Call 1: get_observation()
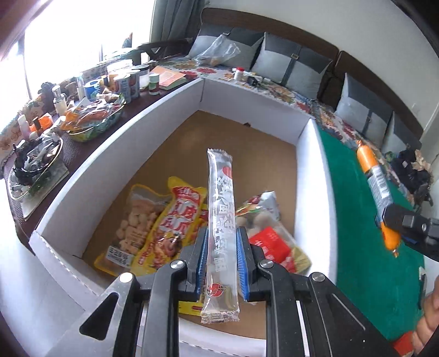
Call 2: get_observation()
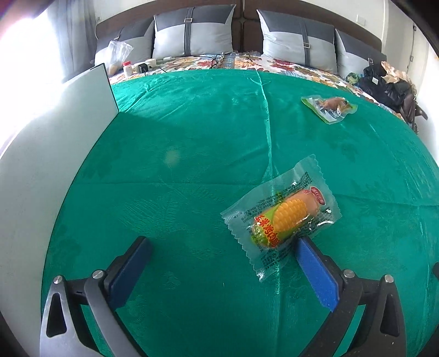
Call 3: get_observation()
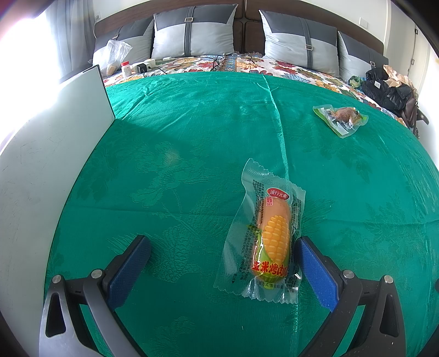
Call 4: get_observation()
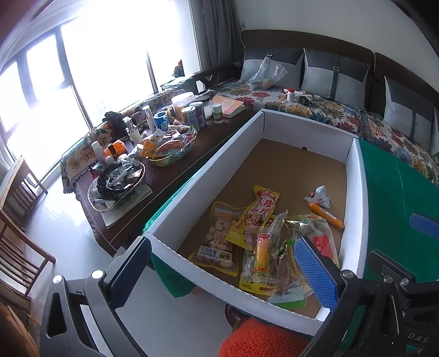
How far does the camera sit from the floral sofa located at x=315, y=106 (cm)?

88.5 centimetres.

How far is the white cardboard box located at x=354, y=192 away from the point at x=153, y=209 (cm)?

56.3 centimetres.

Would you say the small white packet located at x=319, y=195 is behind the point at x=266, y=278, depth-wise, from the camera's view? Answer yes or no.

Yes.

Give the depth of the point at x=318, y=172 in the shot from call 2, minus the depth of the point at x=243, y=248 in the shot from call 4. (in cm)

-13.5 centimetres.

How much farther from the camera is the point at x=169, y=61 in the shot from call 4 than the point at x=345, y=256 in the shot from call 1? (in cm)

175.5 centimetres.

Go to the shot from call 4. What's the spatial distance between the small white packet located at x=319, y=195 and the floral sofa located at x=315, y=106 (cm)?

87.7 centimetres.

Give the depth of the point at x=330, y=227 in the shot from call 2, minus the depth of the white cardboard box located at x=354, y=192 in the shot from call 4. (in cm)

-16.9 centimetres.

